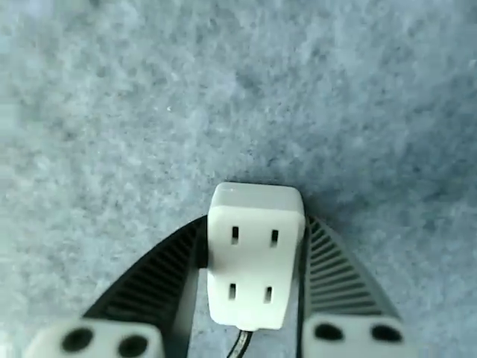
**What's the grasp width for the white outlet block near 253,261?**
1.1 in

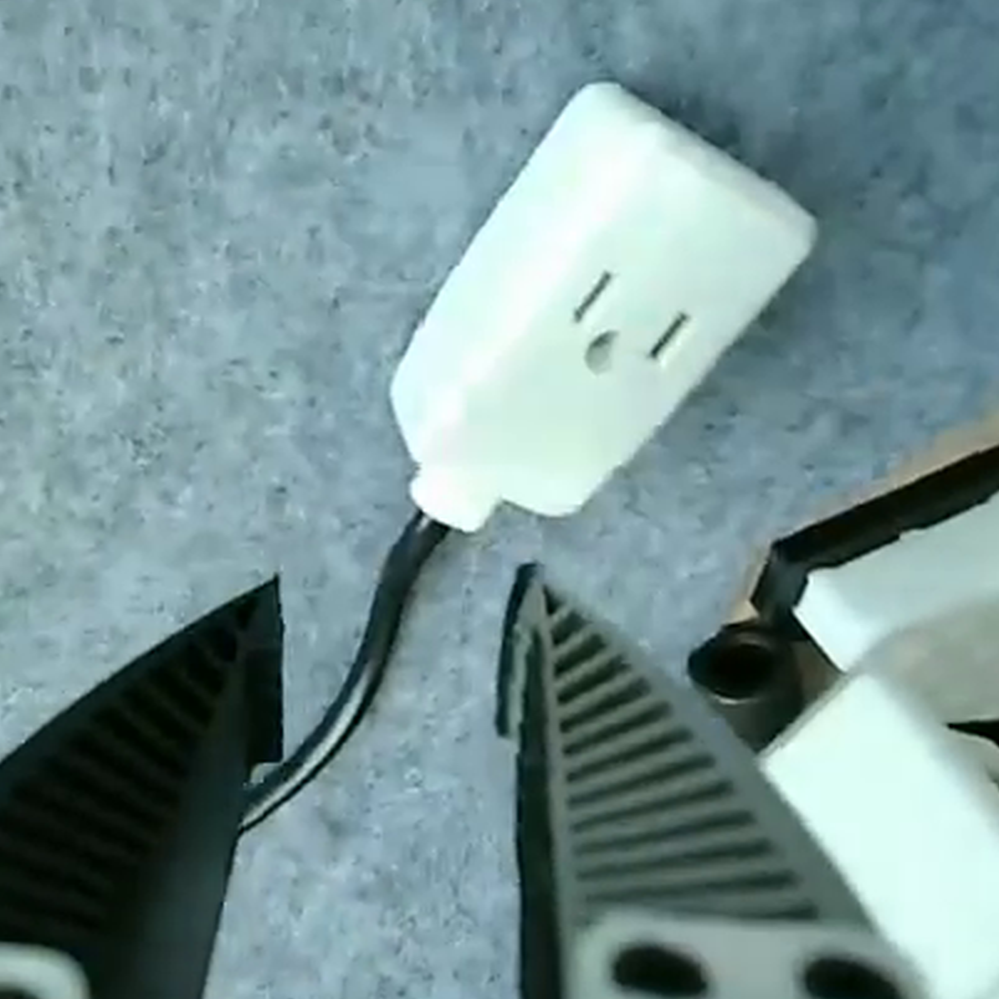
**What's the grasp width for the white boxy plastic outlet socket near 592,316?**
1.3 in

